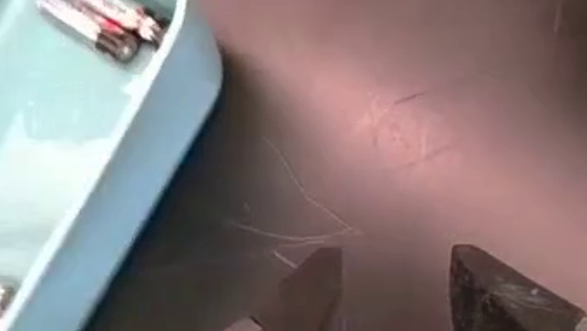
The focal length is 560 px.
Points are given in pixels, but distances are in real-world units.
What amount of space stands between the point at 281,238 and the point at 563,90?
0.437 feet

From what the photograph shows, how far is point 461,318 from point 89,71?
0.227 meters

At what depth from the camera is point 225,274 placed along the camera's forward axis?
24.3 cm

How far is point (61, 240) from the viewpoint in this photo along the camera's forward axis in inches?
6.96

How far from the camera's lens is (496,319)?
2.99 inches

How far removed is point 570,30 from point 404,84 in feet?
0.240

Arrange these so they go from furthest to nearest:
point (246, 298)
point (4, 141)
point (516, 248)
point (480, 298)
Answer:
1. point (4, 141)
2. point (246, 298)
3. point (516, 248)
4. point (480, 298)

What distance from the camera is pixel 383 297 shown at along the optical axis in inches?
8.95

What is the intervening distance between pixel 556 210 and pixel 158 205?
17.0cm

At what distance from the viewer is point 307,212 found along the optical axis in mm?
240

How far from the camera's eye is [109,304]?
0.829 ft

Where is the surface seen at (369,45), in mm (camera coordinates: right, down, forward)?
(34, -52, 247)

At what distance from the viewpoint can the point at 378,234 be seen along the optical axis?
0.761 feet

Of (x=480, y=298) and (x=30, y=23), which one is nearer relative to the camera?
(x=480, y=298)

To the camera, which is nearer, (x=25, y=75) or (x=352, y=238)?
(x=352, y=238)

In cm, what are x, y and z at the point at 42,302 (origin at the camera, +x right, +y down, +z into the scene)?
(-8.1, 4.5, 18.9)

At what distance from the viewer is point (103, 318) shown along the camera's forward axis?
252 mm

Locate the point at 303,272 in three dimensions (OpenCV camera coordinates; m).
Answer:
(0.002, 0.018, 0.092)

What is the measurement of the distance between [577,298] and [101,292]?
0.639 ft

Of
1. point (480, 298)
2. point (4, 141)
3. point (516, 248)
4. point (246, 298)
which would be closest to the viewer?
point (480, 298)

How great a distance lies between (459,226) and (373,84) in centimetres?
7.1

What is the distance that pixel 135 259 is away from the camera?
0.254 meters
